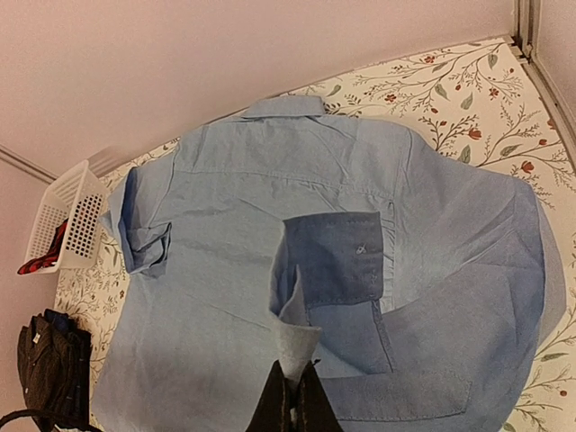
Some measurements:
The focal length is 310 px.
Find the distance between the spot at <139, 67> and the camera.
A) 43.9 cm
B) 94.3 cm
A
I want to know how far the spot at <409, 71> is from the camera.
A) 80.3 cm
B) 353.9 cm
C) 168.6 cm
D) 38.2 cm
D
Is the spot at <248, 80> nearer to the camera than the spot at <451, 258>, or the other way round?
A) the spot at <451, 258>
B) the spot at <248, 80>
A
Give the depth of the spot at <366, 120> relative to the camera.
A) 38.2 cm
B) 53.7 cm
A
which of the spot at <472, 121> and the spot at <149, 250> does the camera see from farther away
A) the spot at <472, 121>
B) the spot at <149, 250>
B
